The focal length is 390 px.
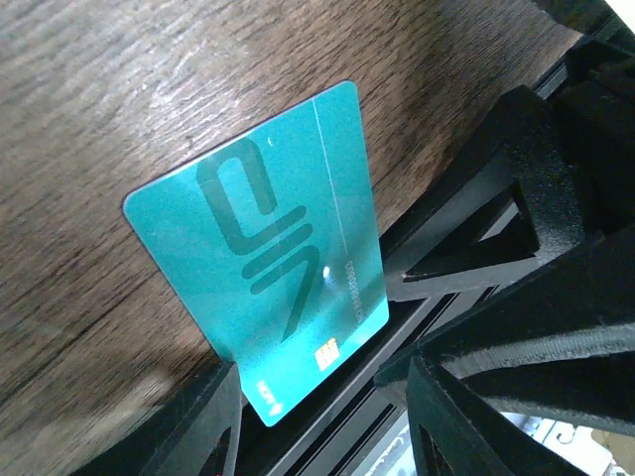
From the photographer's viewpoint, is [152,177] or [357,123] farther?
[357,123]

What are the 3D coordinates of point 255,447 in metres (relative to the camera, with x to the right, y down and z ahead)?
(-0.022, 0.068, 0.127)

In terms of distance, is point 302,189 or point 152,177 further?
point 302,189

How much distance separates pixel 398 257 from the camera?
0.12 m

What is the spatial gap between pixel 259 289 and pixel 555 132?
0.09m

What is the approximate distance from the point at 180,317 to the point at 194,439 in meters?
0.03

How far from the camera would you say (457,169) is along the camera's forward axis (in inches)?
4.68

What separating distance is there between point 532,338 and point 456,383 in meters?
0.02

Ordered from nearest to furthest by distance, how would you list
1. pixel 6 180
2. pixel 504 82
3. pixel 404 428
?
pixel 6 180
pixel 504 82
pixel 404 428

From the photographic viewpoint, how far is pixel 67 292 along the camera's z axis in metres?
0.06

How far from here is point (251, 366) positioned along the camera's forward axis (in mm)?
100

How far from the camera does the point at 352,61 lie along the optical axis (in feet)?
0.27

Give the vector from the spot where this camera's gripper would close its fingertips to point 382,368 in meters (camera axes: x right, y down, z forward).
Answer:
(0.016, 0.001, 0.013)

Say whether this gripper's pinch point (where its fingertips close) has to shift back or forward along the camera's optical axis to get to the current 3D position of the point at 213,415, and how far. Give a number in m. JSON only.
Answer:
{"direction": "back", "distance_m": 0.021}

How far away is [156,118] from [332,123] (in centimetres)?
3.8

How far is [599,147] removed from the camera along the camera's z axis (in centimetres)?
9.0

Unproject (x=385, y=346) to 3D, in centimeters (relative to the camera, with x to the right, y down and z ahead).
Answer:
(2.3, 3.8, 14.1)

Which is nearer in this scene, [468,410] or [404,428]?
[468,410]

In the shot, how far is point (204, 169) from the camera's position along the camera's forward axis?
7.0 cm

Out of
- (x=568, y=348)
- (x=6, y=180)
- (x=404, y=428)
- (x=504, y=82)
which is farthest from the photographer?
(x=404, y=428)

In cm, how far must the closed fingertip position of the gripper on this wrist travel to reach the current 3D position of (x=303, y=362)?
2.1

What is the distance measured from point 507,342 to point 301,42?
7.3 cm

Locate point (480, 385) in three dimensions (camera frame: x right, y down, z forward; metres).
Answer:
(0.042, 0.038, 0.103)

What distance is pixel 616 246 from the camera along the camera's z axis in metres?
0.07

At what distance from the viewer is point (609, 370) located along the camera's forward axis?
0.323 ft

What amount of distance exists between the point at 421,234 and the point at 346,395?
0.203 ft

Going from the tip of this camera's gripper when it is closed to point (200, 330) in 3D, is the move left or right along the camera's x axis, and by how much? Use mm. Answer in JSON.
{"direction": "left", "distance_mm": 27}
